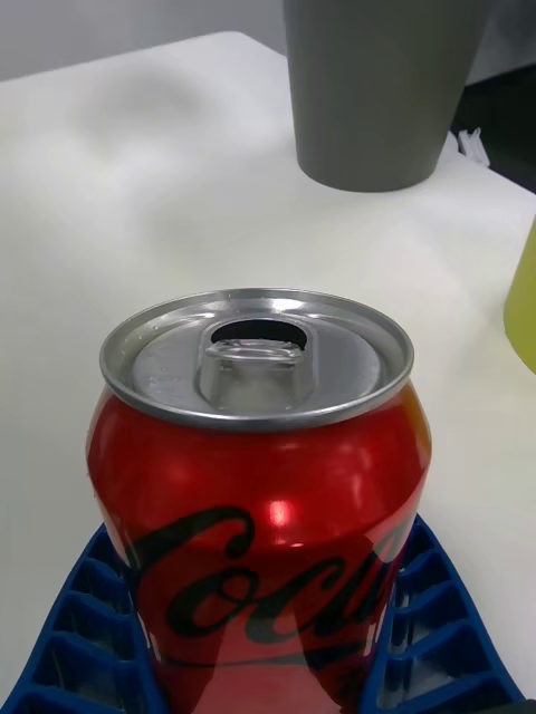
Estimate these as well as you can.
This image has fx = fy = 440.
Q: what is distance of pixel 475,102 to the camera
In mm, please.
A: It's roughly 2457 millimetres from the lens.
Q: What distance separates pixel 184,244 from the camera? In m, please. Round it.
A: Maybe 0.42 metres.
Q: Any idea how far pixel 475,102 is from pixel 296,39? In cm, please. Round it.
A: I'd say 265 centimetres.
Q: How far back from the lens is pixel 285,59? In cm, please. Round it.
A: Pixel 285,59 sits about 74 centimetres away.
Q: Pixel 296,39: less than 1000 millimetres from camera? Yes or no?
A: Yes.
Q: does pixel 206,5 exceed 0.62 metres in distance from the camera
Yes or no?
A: Yes.
